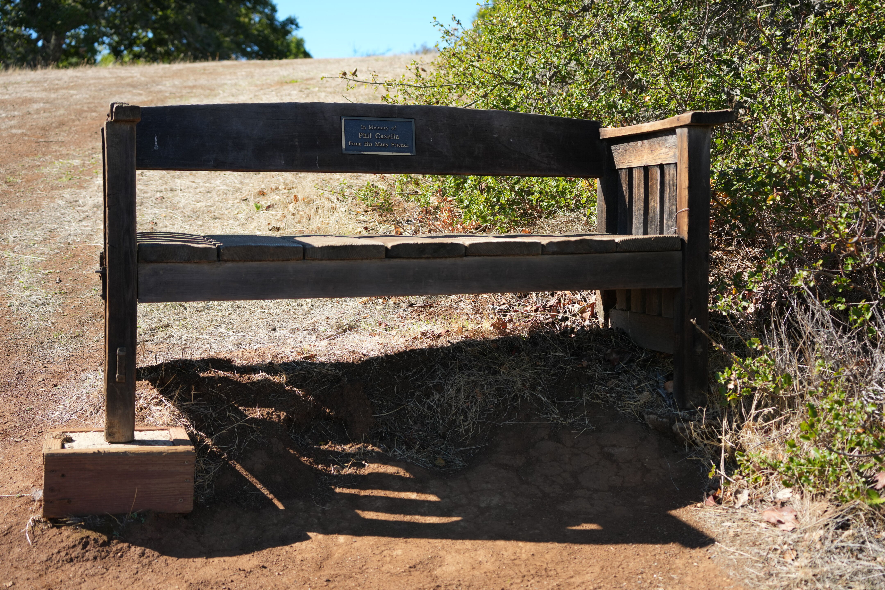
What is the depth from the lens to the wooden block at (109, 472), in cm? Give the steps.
Edge pixels: (44, 473), (194, 470)
Actual size across the view ≈ 33.9 cm
Size in pixels = sqrt((194 - 44)^2 + (473 - 470)^2) = 150 px
Focal length ≈ 1230 px
Distance from the camera = focal length * actual size / size in pixels = 1230 * 33.9 / 150 = 278.0 cm
